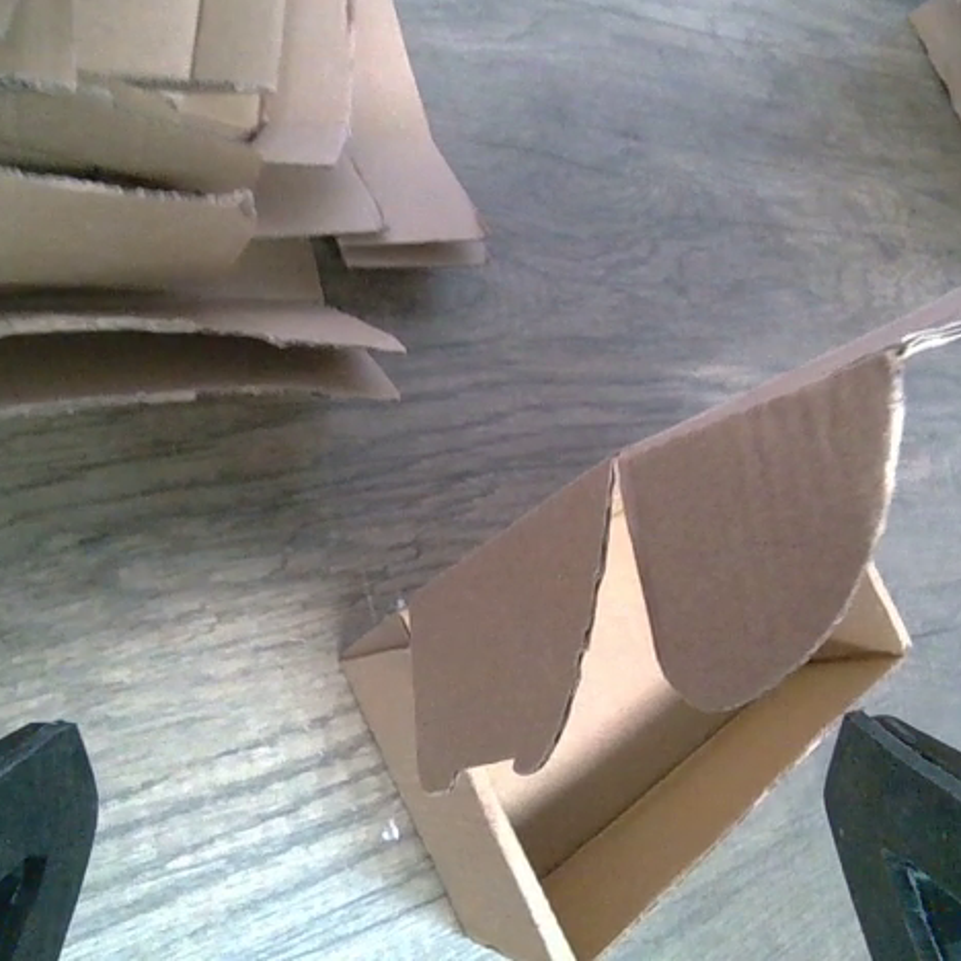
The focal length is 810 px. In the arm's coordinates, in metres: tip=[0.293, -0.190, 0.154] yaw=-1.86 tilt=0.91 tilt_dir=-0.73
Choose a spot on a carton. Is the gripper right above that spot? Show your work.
Carton: pixel (555, 637)
Going straight down, the gripper lands at: (204, 775)
Gap right in the image: about 0.042 m
Gap up in the image: about 0.024 m
Image right, in the arm's axes = (cos(yaw), sin(yaw)) = (cos(-1.86), sin(-1.86)) = (-0.285, -0.958)
Image up, in the arm's axes = (-sin(yaw), cos(yaw)) = (0.958, -0.285)
Move = gap right * image right + gap up * image up = 0.042 * (-0.285, -0.958) + 0.024 * (0.958, -0.285) = (0.011, -0.047) m
Goal = tip + move = (0.293, -0.190) + (0.011, -0.047) = (0.304, -0.237) m
Length of the move = sqrt(0.011^2 + (-0.047)^2) = 0.048 m
Lined up (within 0.02 m)? 0.048 >= 0.02, so no
